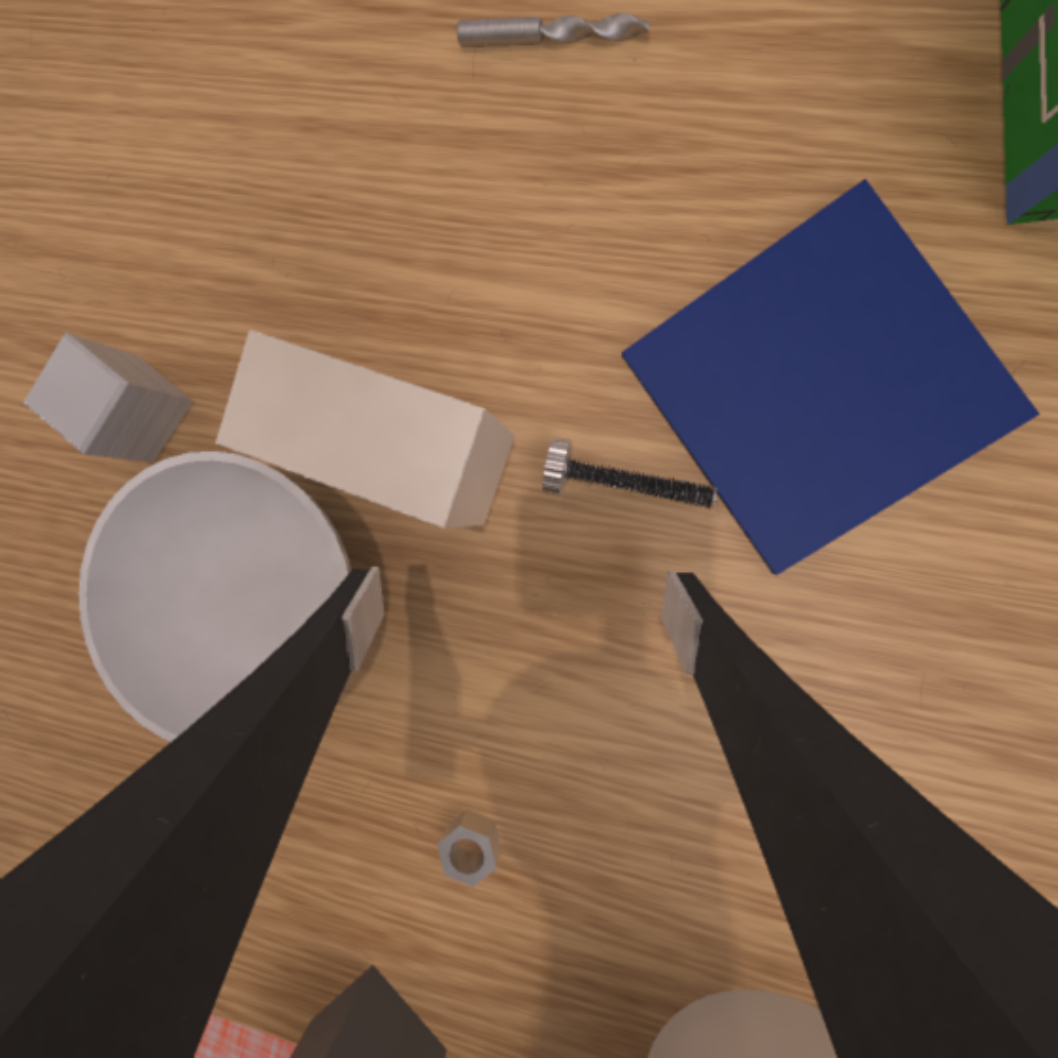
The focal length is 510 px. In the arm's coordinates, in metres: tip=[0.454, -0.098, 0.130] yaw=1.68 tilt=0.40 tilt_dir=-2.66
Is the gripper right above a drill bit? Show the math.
Drill bit: pixel (552, 31)
Spot straight below the gripper: (537, 578)
Error right in the picture ≈ 0.003 m
Error up in the picture ≈ 0.186 m
Picture right, in the arm's axes = (cos(yaw), sin(yaw)) = (cos(1.68), sin(1.68)) = (-0.109, 0.994)
Picture up, in the arm's axes = (-sin(yaw), cos(yaw)) = (-0.994, -0.109)
Move = error right * picture right + error up * picture up = 0.003 * (-0.109, 0.994) + 0.186 * (-0.994, -0.109) = (-0.185, -0.017) m
New position = tip + move = (0.454, -0.098) + (-0.185, -0.017) = (0.269, -0.115) m
Length of the move = sqrt((-0.185)^2 + (-0.017)^2) = 0.186 m
Lined up (within 0.02 m)? 0.186 >= 0.02, so no
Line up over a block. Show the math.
Block: pixel (365, 433)
Spot straight below the gripper: (537, 578)
Error right in the picture ≈ -0.042 m
Error up in the picture ≈ 0.045 m
Picture right, in the arm's axes = (cos(yaw), sin(yaw)) = (cos(1.68), sin(1.68)) = (-0.109, 0.994)
Picture up, in the arm's axes = (-sin(yaw), cos(yaw)) = (-0.994, -0.109)
Move = error right * picture right + error up * picture up = -0.042 * (-0.109, 0.994) + 0.045 * (-0.994, -0.109) = (-0.040, -0.047) m
New position = tip + move = (0.454, -0.098) + (-0.040, -0.047) = (0.414, -0.145) m
Length of the move = sqrt((-0.040)^2 + (-0.047)^2) = 0.062 m
Lined up before the move (within 0.02 m)? 0.062 >= 0.02, so no
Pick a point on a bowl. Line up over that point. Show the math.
Bowl: pixel (201, 582)
Spot straight below the gripper: (537, 578)
Error right in the picture ≈ -0.131 m
Error up in the picture ≈ -0.006 m
Picture right, in the arm's axes = (cos(yaw), sin(yaw)) = (cos(1.68), sin(1.68)) = (-0.109, 0.994)
Picture up, in the arm's axes = (-sin(yaw), cos(yaw)) = (-0.994, -0.109)
Move = error right * picture right + error up * picture up = -0.131 * (-0.109, 0.994) + (-0.006) * (-0.994, -0.109) = (0.020, -0.130) m
New position = tip + move = (0.454, -0.098) + (0.020, -0.130) = (0.474, -0.228) m
Length of the move = sqrt(0.020^2 + (-0.130)^2) = 0.132 m
Lined up before the move (within 0.02 m)? 0.132 >= 0.02, so no
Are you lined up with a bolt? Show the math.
Bolt: pixel (630, 480)
Spot straight below the gripper: (537, 578)
Error right in the picture ≈ 0.032 m
Error up in the picture ≈ 0.034 m
Picture right, in the arm's axes = (cos(yaw), sin(yaw)) = (cos(1.68), sin(1.68)) = (-0.109, 0.994)
Picture up, in the arm's axes = (-sin(yaw), cos(yaw)) = (-0.994, -0.109)
Move = error right * picture right + error up * picture up = 0.032 * (-0.109, 0.994) + 0.034 * (-0.994, -0.109) = (-0.037, 0.028) m
New position = tip + move = (0.454, -0.098) + (-0.037, 0.028) = (0.417, -0.070) m
Length of the move = sqrt((-0.037)^2 + 0.028^2) = 0.046 m
Lined up (within 0.02 m)? 0.046 >= 0.02, so no
